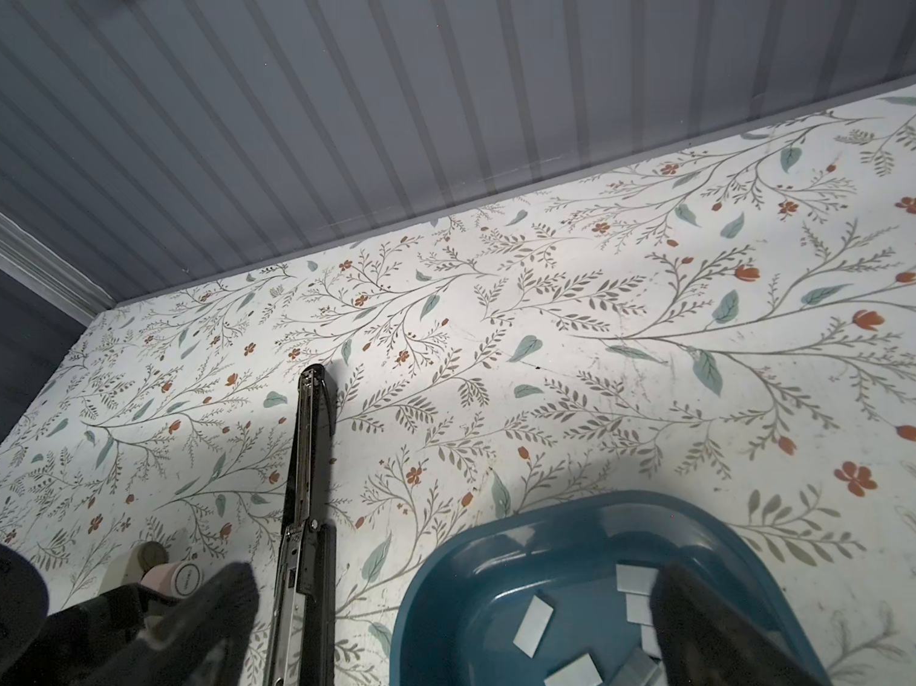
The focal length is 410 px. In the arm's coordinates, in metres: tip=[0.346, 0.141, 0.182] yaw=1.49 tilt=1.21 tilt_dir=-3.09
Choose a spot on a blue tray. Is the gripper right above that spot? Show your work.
Blue tray: at (550, 552)
Where the gripper would land: (557, 665)
Error right in the image ≈ 0.007 m
Error up in the image ≈ 0.046 m
Image right, in the arm's axes = (cos(yaw), sin(yaw)) = (cos(1.49), sin(1.49)) = (0.081, 0.997)
Image up, in the arm's axes = (-sin(yaw), cos(yaw)) = (-0.997, 0.081)
Move = error right * image right + error up * image up = 0.007 * (0.081, 0.997) + 0.046 * (-0.997, 0.081) = (-0.045, 0.011) m
Target = tip + move = (0.346, 0.141) + (-0.045, 0.011) = (0.301, 0.152) m
Distance to move = sqrt((-0.045)^2 + 0.011^2) = 0.046 m
Lined up (within 0.02 m)? 0.046 >= 0.02, so no
